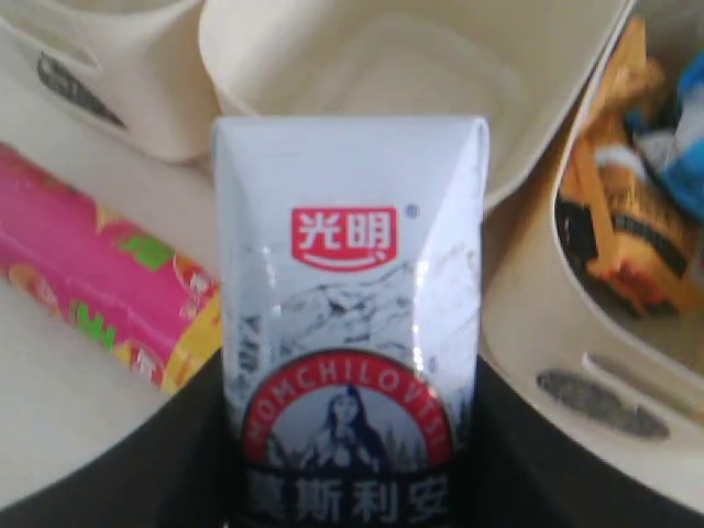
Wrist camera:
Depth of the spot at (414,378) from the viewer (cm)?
8.0 centimeters.
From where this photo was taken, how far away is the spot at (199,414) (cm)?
8.0 centimeters.
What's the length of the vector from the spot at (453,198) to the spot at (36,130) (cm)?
40.9 centimeters.
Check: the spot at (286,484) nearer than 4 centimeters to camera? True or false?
False.
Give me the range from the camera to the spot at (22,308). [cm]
35.0 centimeters.
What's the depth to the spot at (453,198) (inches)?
3.2 inches.
